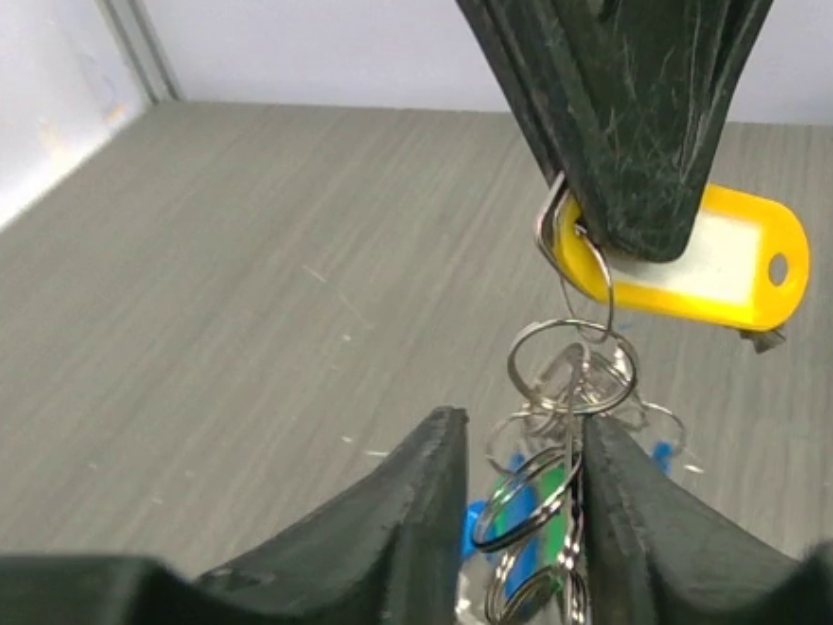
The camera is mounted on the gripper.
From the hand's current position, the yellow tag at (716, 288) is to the right.
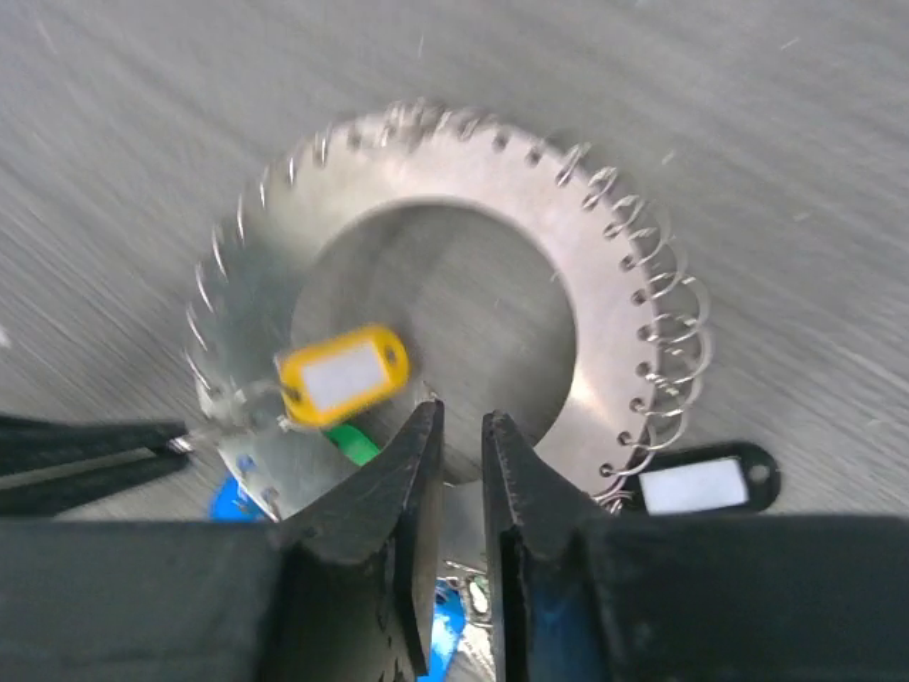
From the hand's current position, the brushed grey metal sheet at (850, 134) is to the right.
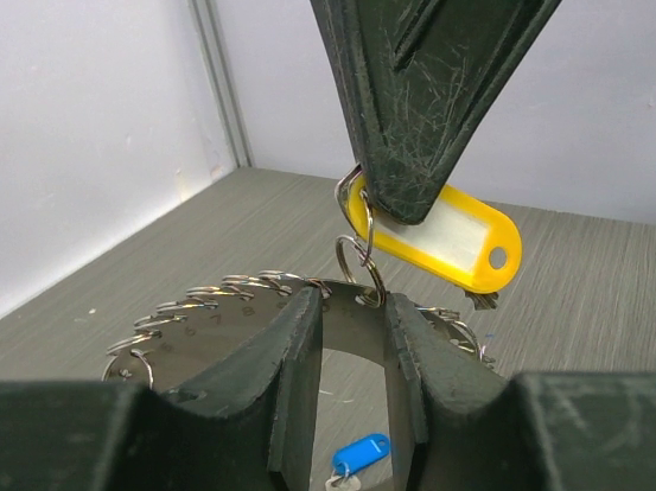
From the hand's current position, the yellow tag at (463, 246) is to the right.
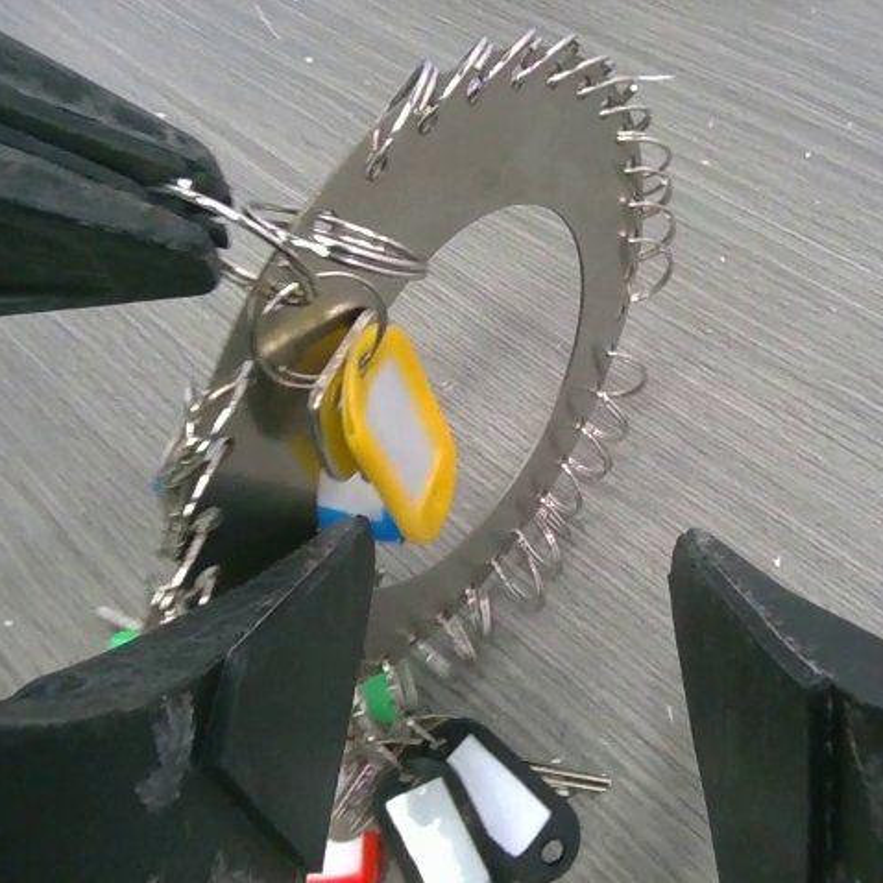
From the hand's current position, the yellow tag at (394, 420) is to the left.
